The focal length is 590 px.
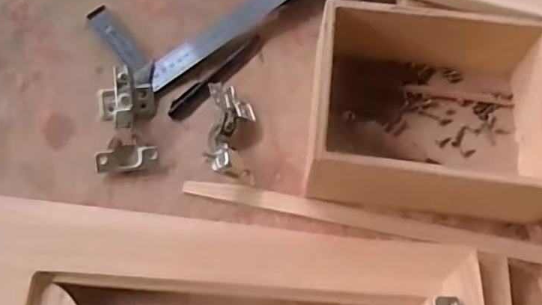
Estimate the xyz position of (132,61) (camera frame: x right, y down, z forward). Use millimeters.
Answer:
(-145, -95, 606)

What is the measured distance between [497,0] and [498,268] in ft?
0.82

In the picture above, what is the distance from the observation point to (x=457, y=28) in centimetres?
57.6

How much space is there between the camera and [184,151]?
22.54 inches

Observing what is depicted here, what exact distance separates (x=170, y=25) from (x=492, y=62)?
33.8 centimetres

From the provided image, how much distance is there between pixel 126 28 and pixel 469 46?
0.36 meters

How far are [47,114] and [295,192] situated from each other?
265 mm

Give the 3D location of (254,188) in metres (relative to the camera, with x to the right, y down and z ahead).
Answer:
(-0.016, 0.034, 0.562)

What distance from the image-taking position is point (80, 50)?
0.62m

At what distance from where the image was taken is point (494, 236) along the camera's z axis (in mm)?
545

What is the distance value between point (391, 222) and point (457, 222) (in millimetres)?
61

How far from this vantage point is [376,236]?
1.811ft

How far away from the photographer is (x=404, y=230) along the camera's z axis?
554 millimetres

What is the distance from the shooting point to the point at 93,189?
0.55m

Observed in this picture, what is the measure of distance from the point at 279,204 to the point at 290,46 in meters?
0.18

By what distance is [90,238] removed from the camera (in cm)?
50.3

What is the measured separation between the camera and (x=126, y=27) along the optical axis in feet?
2.06

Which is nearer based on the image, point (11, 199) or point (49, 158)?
point (11, 199)

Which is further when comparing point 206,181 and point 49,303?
point 206,181

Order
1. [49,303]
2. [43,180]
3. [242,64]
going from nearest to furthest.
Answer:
[49,303], [43,180], [242,64]

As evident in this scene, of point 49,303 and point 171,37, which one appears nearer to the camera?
point 49,303

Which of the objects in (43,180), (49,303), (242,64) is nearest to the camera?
(49,303)

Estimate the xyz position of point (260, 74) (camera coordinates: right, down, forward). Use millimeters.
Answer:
(-12, -82, 615)
